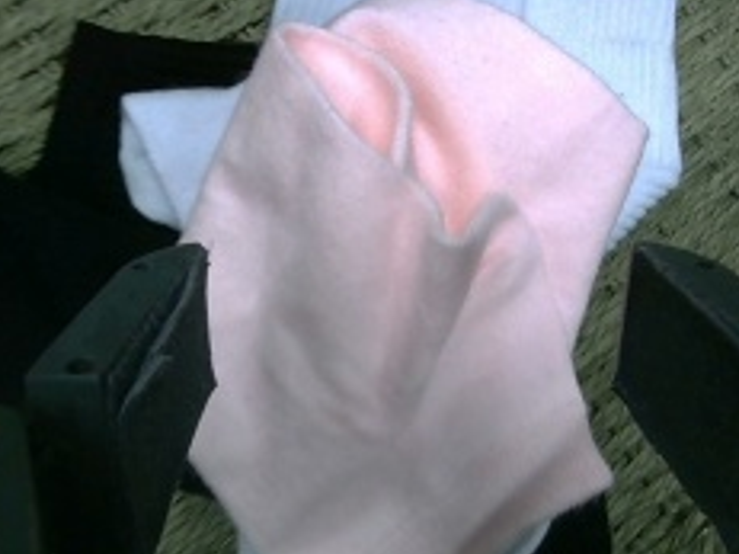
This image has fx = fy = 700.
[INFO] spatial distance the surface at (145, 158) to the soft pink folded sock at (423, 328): 8.1cm
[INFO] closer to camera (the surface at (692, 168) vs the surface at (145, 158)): The surface at (145, 158)
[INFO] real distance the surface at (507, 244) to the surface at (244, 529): 8.5cm
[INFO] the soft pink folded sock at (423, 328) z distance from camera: 15.5cm
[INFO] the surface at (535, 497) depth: 15.1cm
